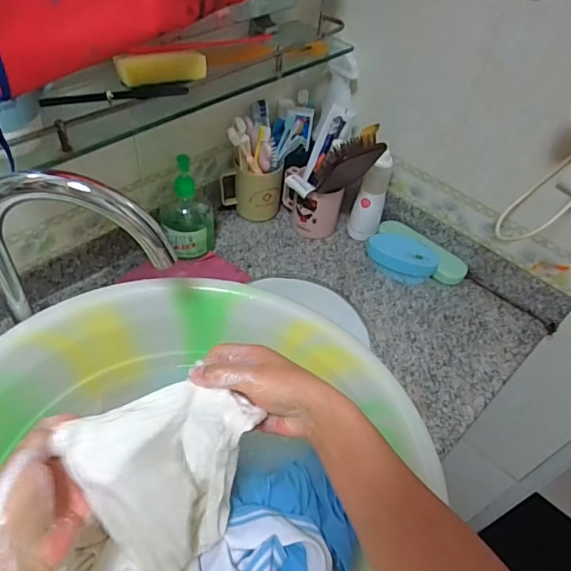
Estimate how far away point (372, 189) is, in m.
0.786
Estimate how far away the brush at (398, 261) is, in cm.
79.2
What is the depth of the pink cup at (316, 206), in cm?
84.3
